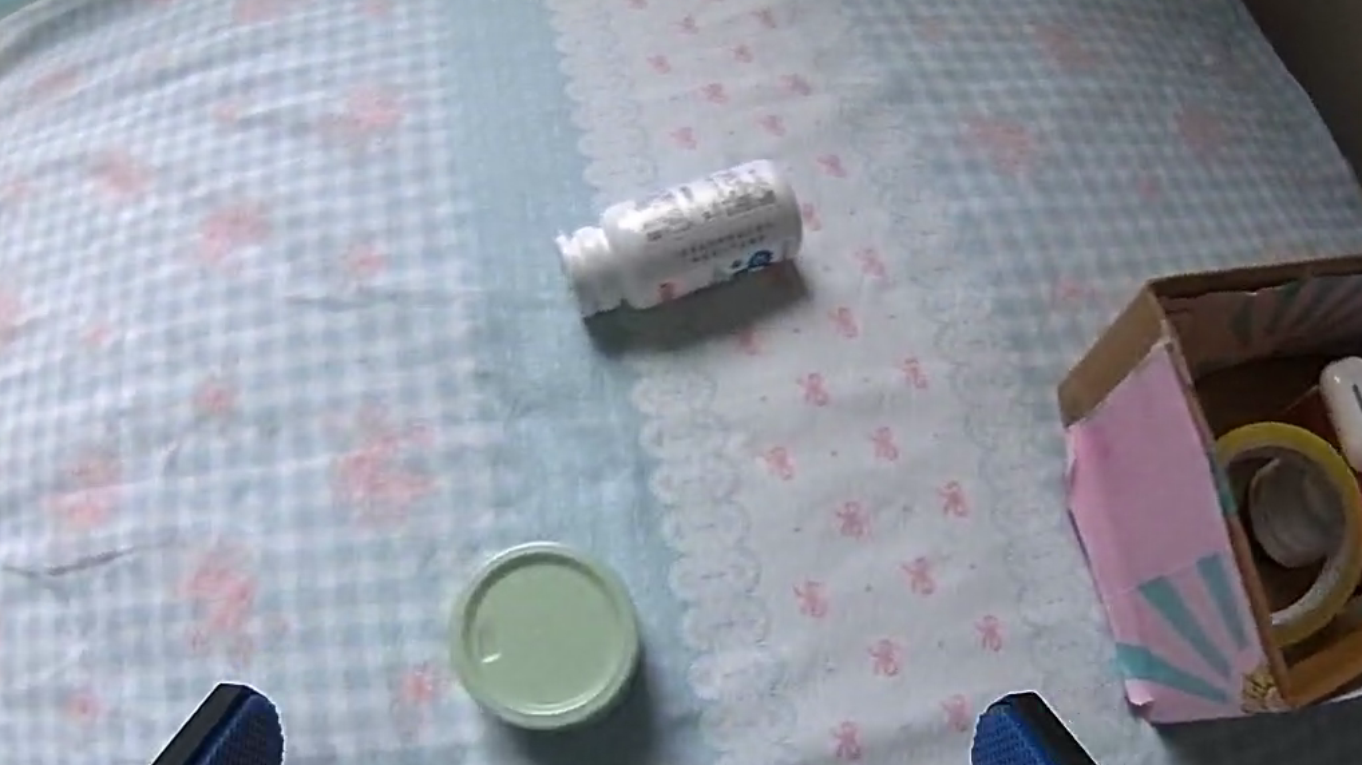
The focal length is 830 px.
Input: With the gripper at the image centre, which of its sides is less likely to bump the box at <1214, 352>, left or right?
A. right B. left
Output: B
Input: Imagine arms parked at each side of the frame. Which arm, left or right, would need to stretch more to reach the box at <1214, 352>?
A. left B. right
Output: A
